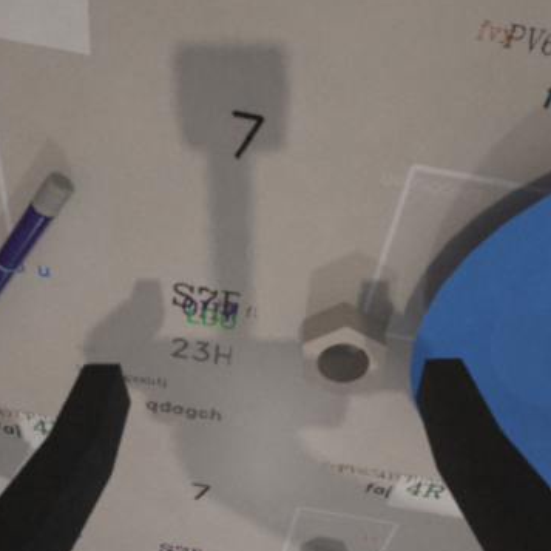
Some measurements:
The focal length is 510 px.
is point 361,158 more distant from the lens than point 490,334 Answer: no
Of point 23,99 and the nut at 348,366, which lies nearer to the camera? Answer: Closer: point 23,99
Is point 533,361 in excess of 30 centimetres from the lens? Answer: no
From this vantage point, how far off is point 136,456? No need to be exact. Answer: Close to 27 centimetres.
How much distance separates the camera from point 338,216? No need to be exact. Answer: About 19 centimetres from the camera.
